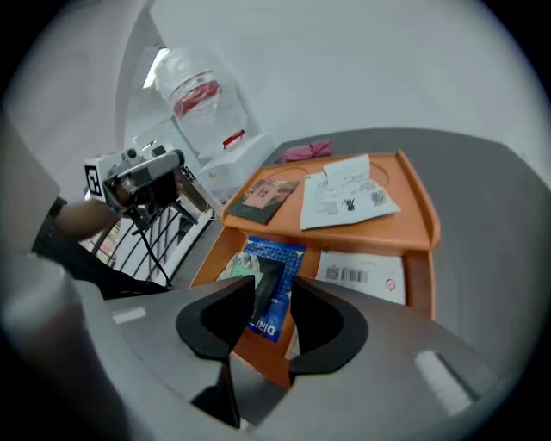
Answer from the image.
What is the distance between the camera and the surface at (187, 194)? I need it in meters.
1.591 m from the camera.
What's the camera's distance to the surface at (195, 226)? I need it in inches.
69.1 in or so.
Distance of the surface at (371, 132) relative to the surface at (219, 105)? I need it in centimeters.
Somewhere around 53.4 cm.
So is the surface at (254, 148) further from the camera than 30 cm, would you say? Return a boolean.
True
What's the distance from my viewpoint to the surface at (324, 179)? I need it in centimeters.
Approximately 14.7 cm.
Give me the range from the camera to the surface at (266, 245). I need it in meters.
Around 0.190 m.
